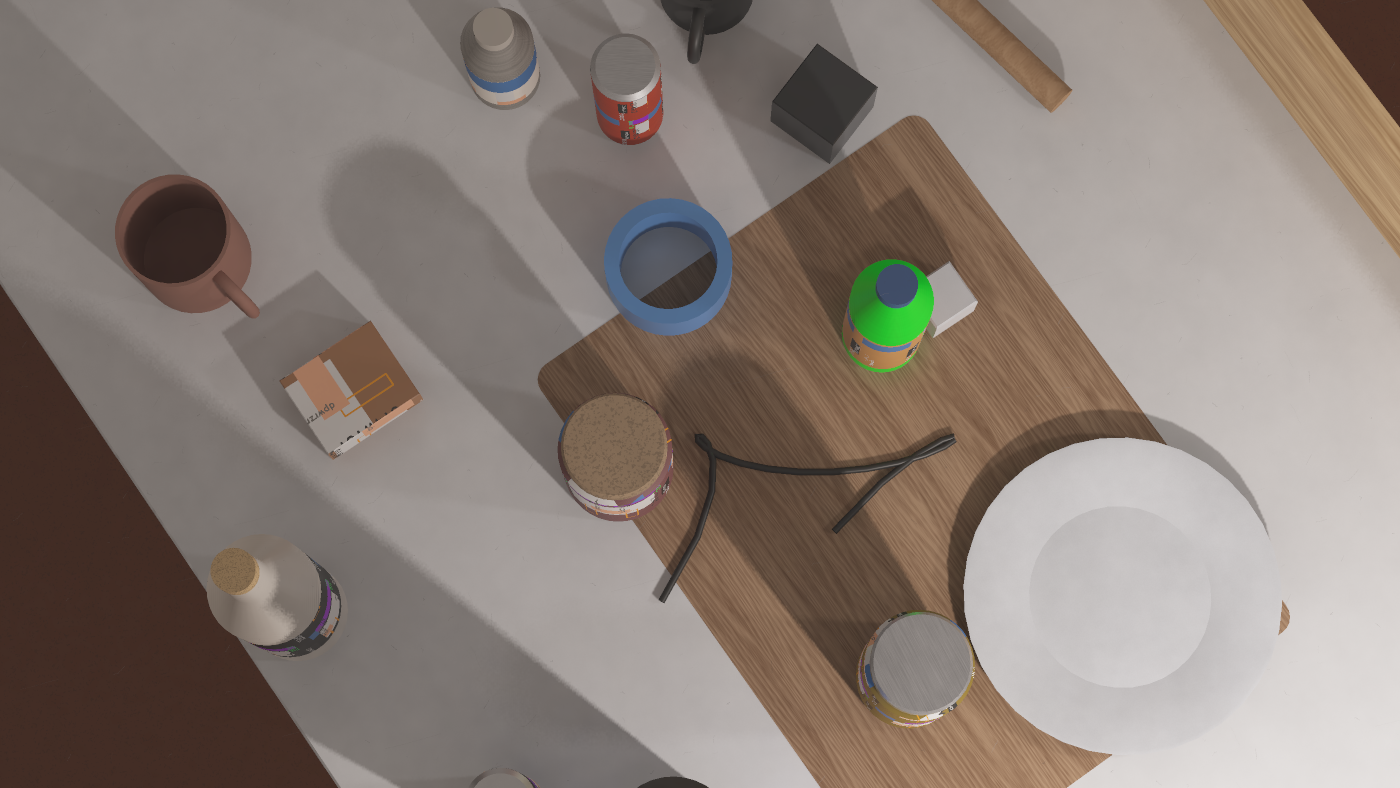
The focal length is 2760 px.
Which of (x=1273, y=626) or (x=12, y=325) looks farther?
(x=12, y=325)

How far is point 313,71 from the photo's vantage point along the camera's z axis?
7.233ft

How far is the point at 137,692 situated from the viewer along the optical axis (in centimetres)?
298.1

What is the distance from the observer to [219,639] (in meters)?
2.990

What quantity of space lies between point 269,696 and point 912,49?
3.826 feet

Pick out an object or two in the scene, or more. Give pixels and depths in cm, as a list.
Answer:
- jar (915, 669): 198.0 cm
- mug (704, 19): 217.0 cm

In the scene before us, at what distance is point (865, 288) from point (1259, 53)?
1.319 ft

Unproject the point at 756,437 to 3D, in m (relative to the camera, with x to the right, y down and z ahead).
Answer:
(0.044, 0.034, 2.154)

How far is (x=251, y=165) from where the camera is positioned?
2.192 meters

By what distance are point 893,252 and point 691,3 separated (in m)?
0.252

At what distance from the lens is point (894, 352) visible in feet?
6.824

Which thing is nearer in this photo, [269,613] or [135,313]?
[269,613]

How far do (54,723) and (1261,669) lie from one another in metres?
1.427

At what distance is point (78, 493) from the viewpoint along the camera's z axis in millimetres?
3017

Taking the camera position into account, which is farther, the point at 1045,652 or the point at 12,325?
the point at 12,325

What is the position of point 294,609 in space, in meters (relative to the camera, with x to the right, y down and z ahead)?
(-0.283, 0.151, 1.931)

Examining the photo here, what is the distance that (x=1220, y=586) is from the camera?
2.127 meters

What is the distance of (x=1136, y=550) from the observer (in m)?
2.134
